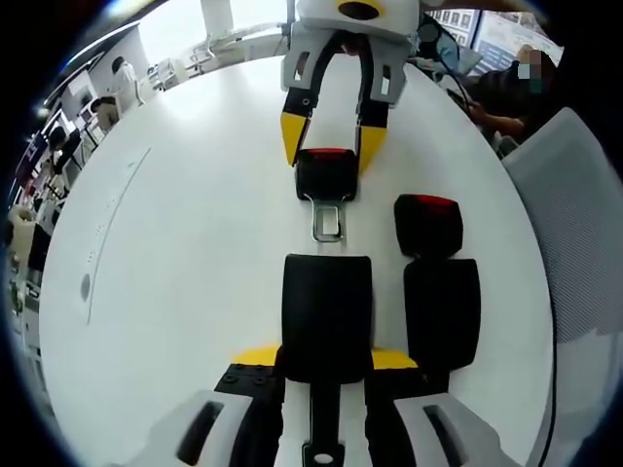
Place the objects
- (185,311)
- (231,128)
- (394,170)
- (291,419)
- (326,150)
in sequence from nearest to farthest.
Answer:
1. (291,419)
2. (185,311)
3. (326,150)
4. (394,170)
5. (231,128)

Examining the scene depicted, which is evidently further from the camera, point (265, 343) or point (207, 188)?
point (207, 188)

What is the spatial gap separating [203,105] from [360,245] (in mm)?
385

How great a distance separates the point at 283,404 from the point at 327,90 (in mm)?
393

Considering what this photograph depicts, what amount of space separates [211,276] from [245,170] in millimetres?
109

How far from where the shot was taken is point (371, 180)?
0.178 metres

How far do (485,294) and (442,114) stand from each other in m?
0.297

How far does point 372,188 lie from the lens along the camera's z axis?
0.174 meters

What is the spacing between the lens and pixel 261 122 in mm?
223

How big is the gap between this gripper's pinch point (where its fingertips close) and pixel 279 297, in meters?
0.046

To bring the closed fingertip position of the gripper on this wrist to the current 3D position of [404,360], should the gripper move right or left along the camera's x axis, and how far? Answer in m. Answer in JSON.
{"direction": "right", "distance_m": 0.036}

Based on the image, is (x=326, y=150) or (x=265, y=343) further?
(x=326, y=150)

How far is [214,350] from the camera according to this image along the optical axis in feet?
0.399

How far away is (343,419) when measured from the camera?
0.102m

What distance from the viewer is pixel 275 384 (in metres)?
0.068

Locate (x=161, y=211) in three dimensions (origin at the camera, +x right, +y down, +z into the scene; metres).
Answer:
(-0.174, -0.041, 0.172)

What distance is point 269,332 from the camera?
128 mm

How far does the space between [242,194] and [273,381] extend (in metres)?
0.157

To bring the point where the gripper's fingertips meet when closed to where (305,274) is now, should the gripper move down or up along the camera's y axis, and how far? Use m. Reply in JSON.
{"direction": "up", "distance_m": 0.045}

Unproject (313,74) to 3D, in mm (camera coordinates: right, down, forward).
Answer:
(-5, -139, 119)

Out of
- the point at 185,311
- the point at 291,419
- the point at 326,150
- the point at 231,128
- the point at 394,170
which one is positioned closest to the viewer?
the point at 291,419

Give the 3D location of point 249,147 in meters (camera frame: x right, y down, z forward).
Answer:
(-0.080, -0.115, 0.201)

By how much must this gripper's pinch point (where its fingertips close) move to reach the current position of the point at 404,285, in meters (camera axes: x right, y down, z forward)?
(0.055, -0.033, 0.018)

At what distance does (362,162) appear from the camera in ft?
0.536

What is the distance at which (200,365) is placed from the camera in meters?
0.116

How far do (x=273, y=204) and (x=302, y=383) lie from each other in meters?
0.140

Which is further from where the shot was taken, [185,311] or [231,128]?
[231,128]
